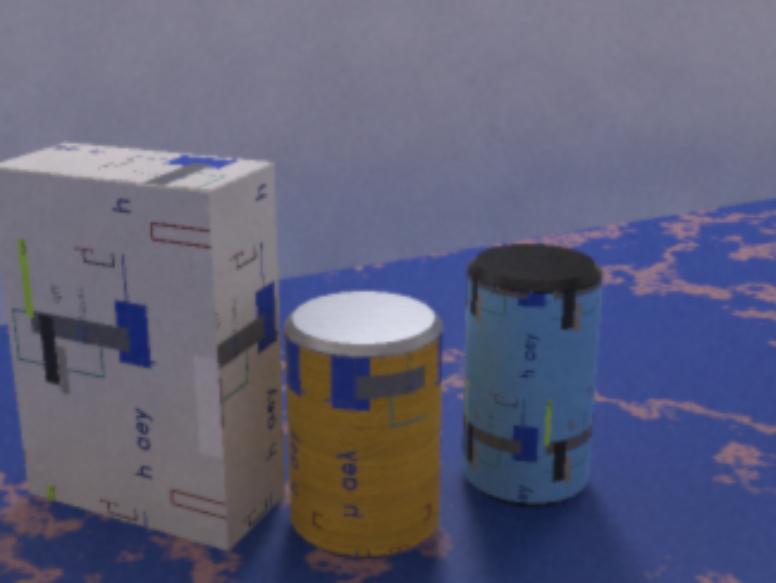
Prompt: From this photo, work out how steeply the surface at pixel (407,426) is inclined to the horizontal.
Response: 90°

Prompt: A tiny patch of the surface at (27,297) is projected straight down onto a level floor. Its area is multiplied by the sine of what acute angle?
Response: 0°

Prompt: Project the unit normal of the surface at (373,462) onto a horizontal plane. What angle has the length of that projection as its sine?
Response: 90°

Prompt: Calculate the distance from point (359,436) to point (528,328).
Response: 10 centimetres

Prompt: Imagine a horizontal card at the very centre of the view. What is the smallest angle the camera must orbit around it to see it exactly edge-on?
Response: 20°

